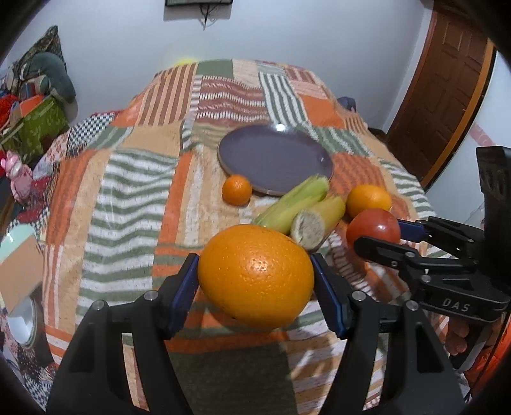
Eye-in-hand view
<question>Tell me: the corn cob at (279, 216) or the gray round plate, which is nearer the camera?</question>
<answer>corn cob</answer>
